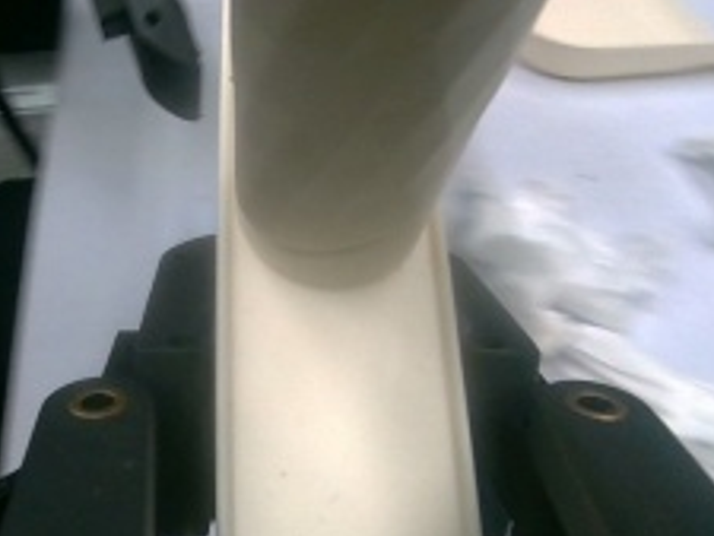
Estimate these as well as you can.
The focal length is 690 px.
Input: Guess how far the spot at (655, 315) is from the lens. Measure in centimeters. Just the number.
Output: 25.6
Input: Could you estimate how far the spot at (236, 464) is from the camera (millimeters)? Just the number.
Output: 73
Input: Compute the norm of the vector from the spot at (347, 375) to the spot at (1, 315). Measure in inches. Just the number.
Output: 10.0
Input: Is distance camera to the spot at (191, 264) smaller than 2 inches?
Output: No.
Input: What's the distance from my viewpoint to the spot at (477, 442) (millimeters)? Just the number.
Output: 81
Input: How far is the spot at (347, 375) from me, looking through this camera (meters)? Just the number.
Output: 0.081
